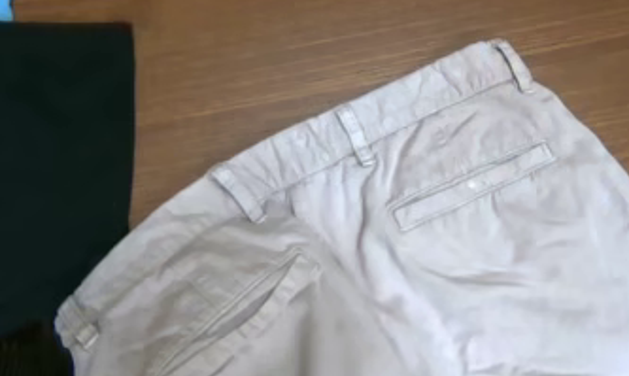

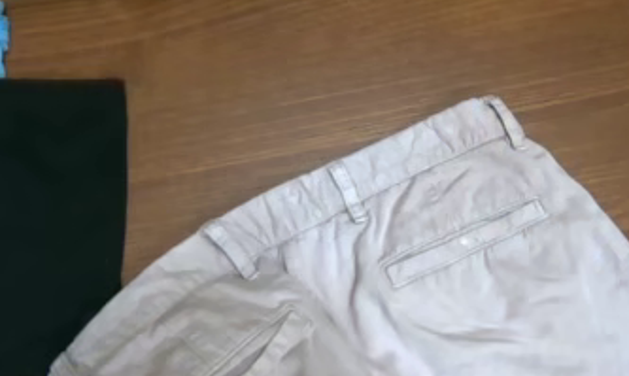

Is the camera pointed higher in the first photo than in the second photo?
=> No.
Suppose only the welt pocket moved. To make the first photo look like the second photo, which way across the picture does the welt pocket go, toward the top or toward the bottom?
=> Toward the bottom.
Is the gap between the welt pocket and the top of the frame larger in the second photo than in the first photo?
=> Yes.
